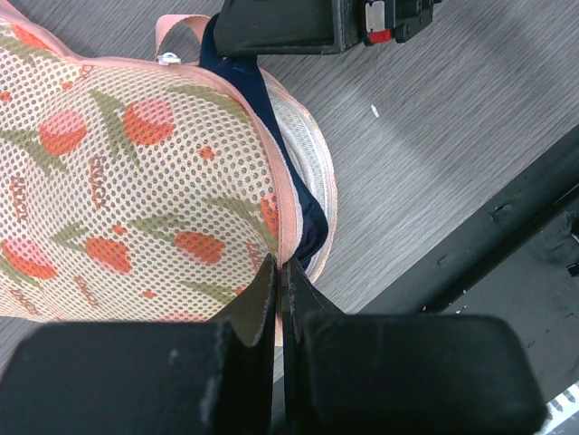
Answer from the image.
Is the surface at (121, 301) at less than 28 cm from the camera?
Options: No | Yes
Yes

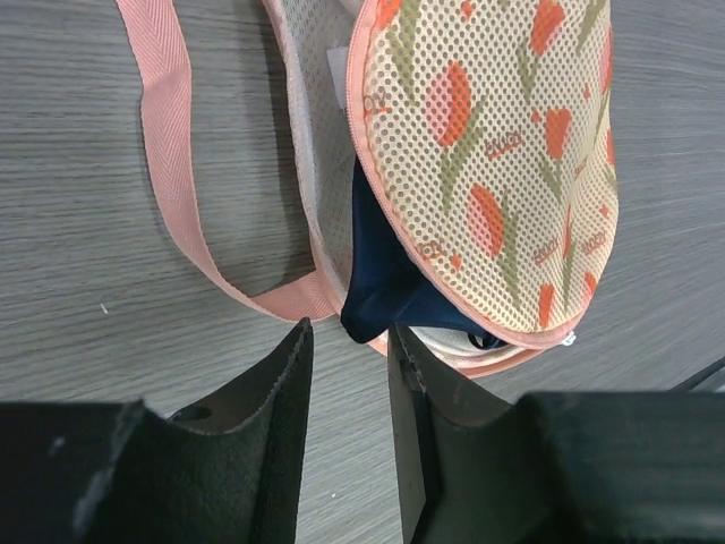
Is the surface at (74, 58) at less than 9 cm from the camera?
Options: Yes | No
No

